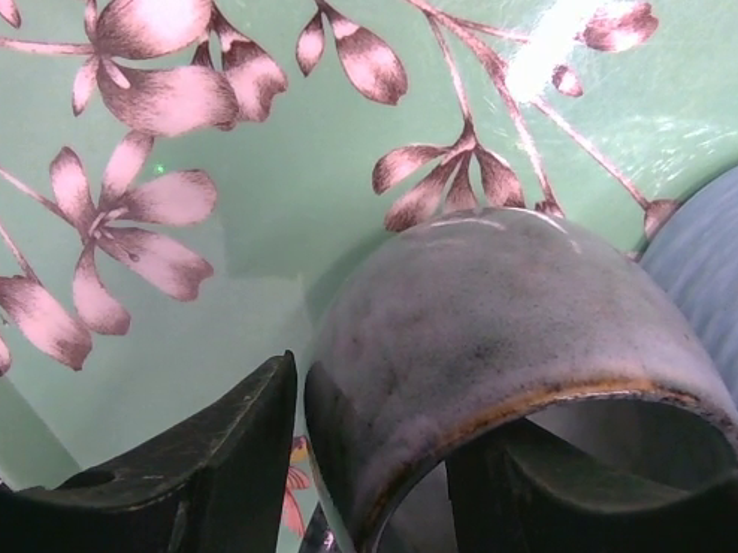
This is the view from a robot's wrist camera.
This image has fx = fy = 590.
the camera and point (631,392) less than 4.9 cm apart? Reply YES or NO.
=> NO.
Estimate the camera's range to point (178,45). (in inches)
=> 5.7 in.
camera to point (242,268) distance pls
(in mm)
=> 171 mm.
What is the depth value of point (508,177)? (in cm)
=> 16.8 cm.
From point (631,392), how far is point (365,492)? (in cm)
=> 5.0 cm.
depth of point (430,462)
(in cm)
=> 10.1 cm.
